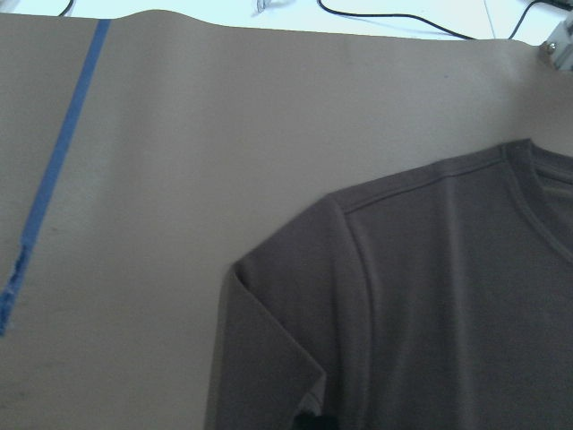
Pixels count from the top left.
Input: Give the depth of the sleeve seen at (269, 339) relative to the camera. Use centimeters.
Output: 23.0
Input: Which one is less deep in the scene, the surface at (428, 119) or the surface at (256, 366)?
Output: surface at (256, 366)
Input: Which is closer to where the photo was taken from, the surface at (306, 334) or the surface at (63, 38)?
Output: surface at (306, 334)
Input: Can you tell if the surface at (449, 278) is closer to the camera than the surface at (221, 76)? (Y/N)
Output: Y
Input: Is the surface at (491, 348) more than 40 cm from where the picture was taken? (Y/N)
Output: N
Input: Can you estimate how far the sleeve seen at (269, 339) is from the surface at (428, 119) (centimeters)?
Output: 20.3
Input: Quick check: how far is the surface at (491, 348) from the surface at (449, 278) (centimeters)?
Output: 4.5
